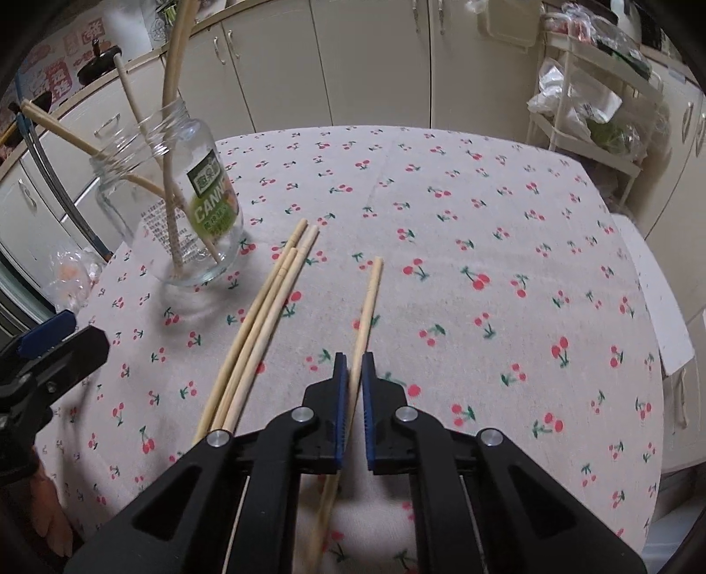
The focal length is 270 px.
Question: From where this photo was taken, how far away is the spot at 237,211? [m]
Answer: 0.163 meters

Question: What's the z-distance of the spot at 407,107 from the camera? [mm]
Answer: 772 millimeters

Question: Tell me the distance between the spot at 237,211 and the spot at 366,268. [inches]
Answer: 3.7 inches

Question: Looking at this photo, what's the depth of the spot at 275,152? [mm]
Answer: 268 millimeters

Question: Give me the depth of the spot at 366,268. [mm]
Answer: 164 millimeters

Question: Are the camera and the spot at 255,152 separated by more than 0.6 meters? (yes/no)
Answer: no

